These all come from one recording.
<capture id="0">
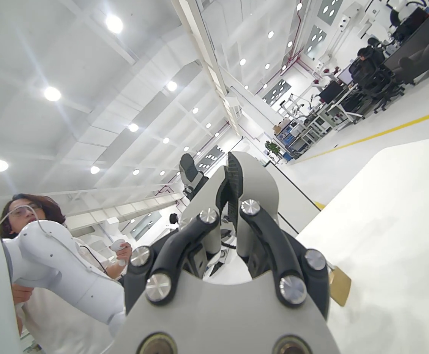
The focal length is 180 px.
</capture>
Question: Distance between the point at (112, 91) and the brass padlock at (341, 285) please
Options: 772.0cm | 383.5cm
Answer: 383.5cm

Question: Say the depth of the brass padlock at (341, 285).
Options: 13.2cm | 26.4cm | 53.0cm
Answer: 26.4cm

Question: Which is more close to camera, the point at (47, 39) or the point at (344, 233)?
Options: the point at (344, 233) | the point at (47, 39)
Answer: the point at (344, 233)

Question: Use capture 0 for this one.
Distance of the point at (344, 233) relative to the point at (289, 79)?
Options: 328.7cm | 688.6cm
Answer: 688.6cm

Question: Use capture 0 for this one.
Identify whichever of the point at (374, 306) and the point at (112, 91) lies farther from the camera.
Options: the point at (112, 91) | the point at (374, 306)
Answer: the point at (112, 91)

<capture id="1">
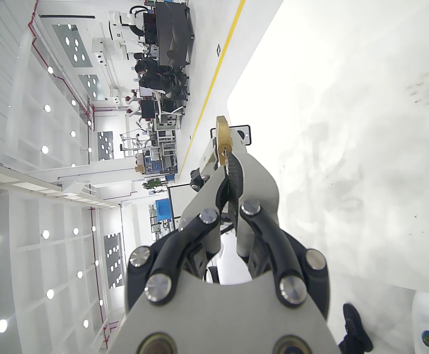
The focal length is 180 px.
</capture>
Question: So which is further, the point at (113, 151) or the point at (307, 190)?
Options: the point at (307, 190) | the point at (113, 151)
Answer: the point at (113, 151)

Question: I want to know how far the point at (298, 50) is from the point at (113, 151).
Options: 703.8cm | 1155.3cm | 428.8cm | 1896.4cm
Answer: 703.8cm

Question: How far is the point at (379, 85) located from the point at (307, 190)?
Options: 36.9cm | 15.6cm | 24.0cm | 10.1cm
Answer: 24.0cm

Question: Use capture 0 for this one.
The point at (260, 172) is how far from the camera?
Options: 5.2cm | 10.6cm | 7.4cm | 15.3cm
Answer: 10.6cm

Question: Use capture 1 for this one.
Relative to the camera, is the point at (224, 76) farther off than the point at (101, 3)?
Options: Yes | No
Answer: No

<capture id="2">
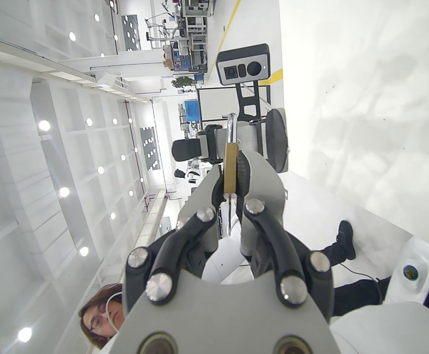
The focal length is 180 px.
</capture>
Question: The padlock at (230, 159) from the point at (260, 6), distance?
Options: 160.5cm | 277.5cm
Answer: 277.5cm

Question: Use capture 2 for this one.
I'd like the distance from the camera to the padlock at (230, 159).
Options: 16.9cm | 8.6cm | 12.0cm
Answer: 12.0cm

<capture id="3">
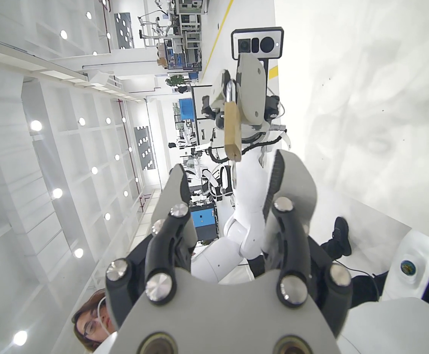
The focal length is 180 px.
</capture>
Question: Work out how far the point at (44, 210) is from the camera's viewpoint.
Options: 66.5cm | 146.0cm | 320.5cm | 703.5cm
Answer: 320.5cm

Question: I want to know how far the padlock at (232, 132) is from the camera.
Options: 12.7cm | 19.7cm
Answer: 12.7cm

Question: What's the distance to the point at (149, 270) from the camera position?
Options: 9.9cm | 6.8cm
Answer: 6.8cm

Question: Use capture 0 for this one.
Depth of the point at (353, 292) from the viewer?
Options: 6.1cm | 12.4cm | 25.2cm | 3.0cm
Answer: 25.2cm

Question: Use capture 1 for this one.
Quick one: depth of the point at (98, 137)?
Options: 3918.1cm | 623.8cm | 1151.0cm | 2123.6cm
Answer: 623.8cm

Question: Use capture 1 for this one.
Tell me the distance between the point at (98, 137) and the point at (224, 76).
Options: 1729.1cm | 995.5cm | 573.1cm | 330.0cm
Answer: 573.1cm

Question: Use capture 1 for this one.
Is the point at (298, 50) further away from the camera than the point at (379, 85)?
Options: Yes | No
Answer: Yes

